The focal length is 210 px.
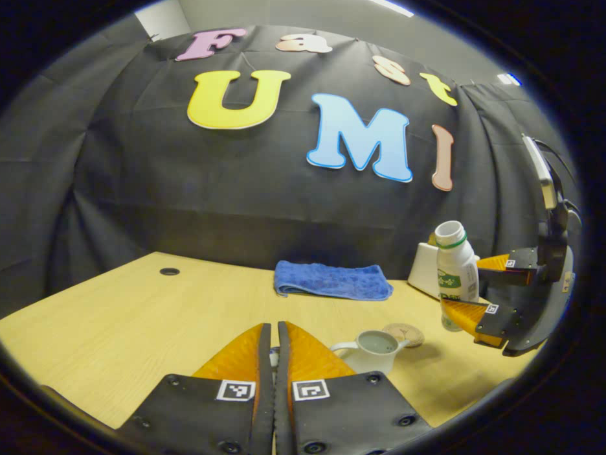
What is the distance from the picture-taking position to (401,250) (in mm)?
693

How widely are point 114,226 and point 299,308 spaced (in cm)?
71.3

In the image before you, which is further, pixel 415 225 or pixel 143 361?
pixel 415 225

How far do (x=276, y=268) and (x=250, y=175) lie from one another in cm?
34.2

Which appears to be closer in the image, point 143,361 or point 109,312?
point 143,361

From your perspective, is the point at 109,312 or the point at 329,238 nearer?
the point at 109,312

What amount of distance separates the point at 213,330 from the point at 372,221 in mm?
584

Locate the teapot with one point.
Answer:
(374, 350)

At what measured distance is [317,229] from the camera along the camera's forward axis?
651mm

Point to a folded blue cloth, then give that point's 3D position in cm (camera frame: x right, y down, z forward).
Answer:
(331, 280), at (8.5, 16.8, 56.3)

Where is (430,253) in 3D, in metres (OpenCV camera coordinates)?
(0.428, 0.093, 0.585)

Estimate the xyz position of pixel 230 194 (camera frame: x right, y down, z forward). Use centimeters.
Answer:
(-21.9, -11.8, 59.4)

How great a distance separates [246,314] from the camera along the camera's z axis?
14.40 inches

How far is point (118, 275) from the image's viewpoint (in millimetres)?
354

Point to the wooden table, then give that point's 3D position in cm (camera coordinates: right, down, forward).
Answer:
[127,320], at (-29.5, 18.6, 22.2)

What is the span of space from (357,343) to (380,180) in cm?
58.8

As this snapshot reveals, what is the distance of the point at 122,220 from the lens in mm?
523

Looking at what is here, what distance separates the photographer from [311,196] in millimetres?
636

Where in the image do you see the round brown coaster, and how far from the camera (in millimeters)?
(403, 334), 339 millimeters

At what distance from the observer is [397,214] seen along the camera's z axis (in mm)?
672

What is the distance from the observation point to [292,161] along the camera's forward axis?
2.024ft

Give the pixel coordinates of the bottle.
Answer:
(456, 275)
